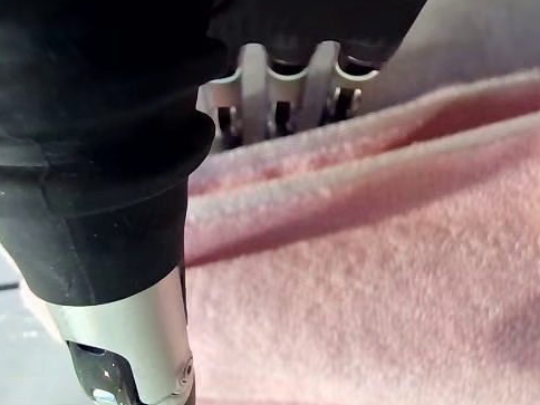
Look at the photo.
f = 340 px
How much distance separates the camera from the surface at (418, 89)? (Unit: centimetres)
12.1 cm
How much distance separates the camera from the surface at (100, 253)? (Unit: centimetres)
6.3 cm
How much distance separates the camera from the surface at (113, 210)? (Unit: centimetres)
6.0 cm
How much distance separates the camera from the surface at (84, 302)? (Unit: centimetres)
6.5 cm
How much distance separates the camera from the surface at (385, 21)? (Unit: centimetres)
8.1 cm
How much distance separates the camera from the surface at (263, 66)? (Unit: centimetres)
12.1 cm
